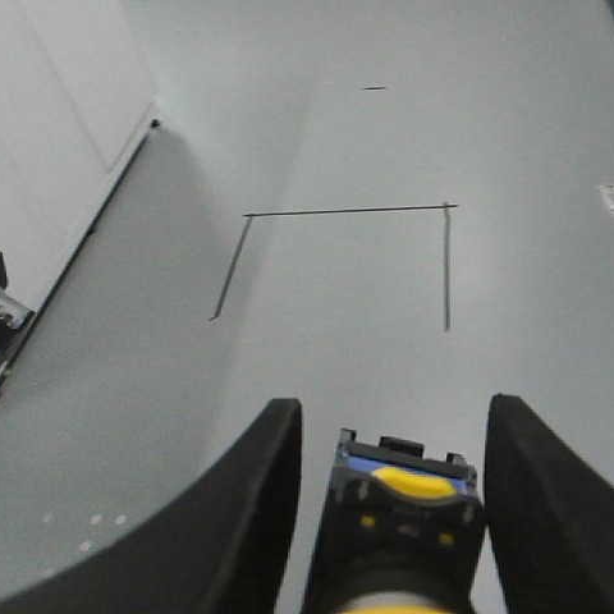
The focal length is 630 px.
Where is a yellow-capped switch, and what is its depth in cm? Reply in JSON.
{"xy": [403, 512], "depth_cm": 11.2}
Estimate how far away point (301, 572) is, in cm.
118.0
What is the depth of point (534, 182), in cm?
192.2
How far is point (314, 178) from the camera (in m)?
2.07
